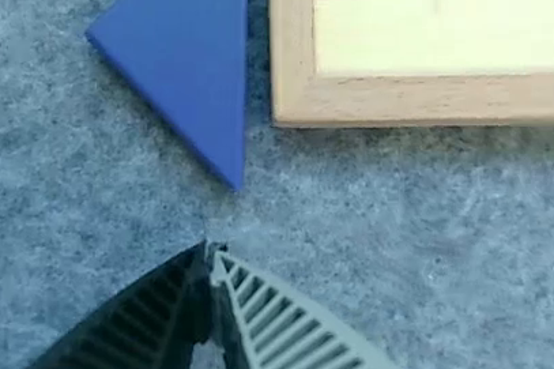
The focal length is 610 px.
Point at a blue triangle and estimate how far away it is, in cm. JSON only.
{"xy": [173, 34], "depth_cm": 12.8}
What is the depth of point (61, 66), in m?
0.137
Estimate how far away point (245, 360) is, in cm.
9.4
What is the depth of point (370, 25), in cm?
13.6
